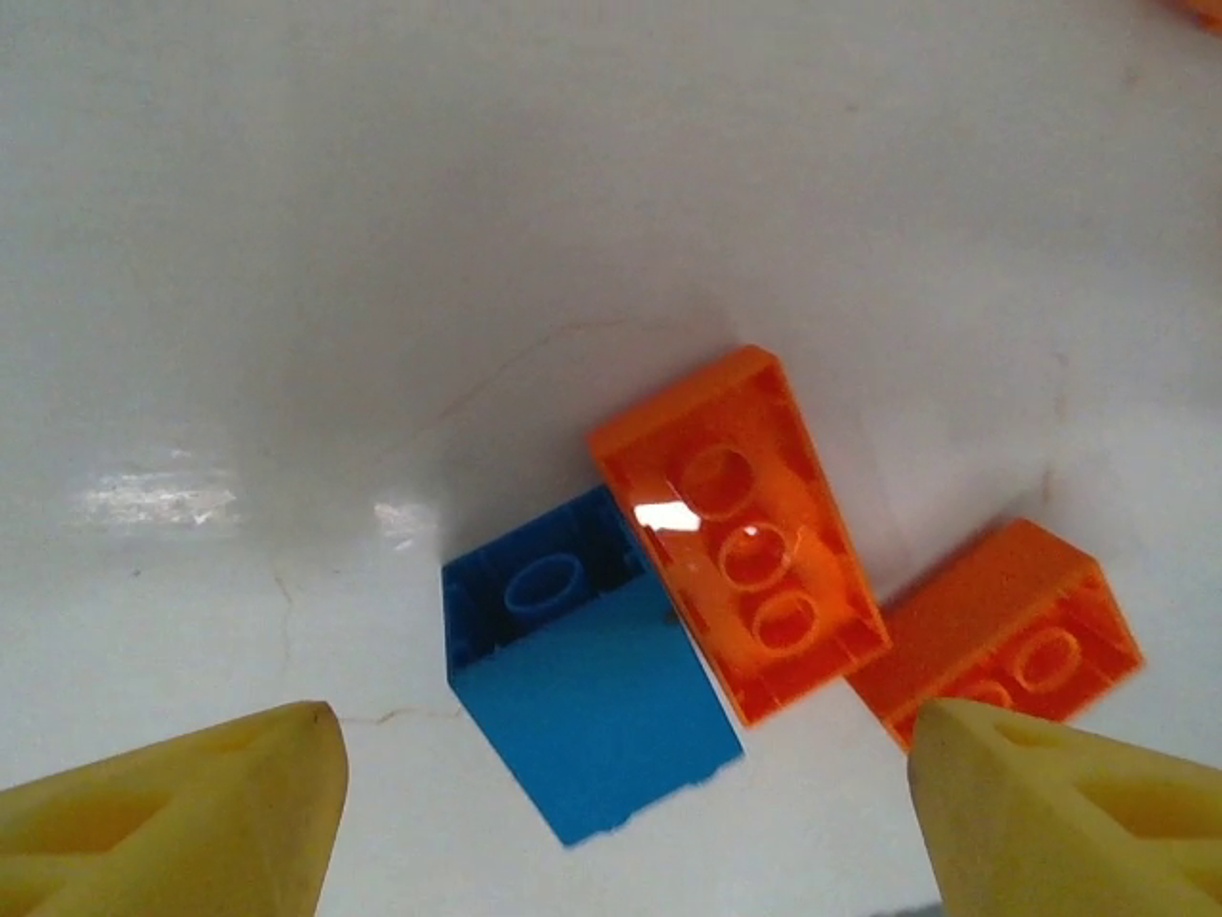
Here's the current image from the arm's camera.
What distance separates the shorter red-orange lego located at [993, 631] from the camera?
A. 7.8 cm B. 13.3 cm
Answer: B
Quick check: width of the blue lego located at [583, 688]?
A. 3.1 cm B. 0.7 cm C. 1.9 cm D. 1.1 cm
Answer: A
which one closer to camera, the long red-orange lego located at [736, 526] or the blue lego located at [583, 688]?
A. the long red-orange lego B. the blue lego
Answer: B
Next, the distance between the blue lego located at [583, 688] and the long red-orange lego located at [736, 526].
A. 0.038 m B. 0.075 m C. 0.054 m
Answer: A
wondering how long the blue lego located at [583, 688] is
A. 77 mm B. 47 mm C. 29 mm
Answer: B
